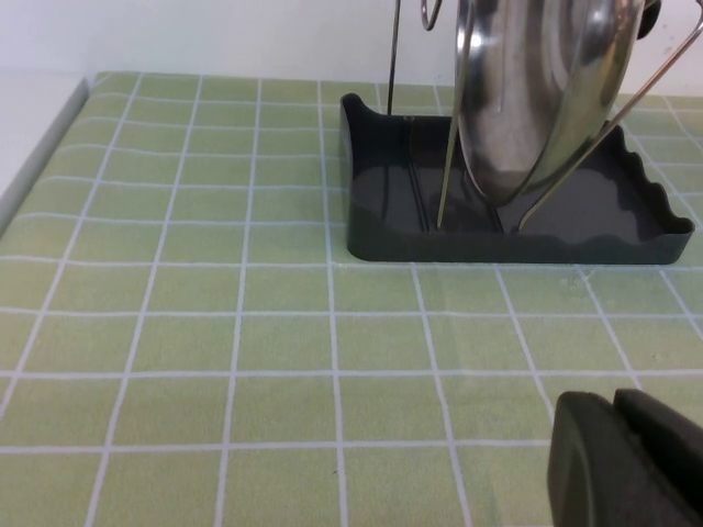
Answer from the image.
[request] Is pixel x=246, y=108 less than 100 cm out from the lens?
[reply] yes
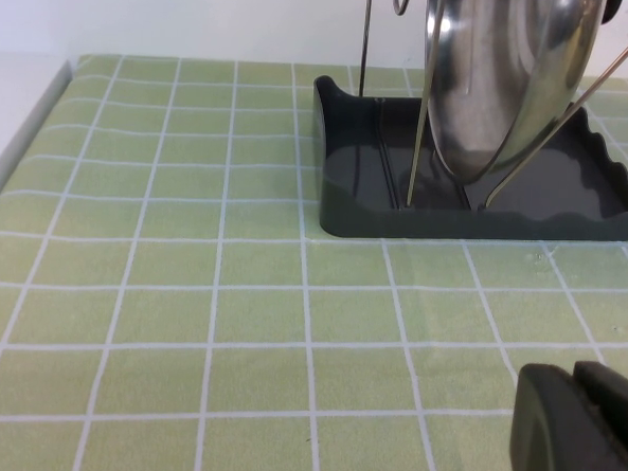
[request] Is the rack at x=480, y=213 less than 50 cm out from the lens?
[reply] yes
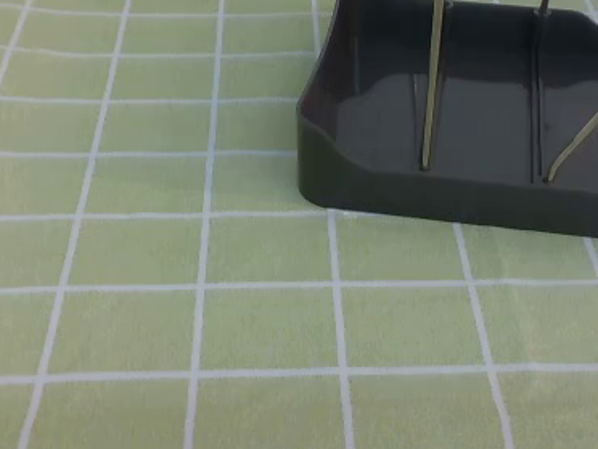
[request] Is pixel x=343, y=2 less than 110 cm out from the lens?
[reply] yes
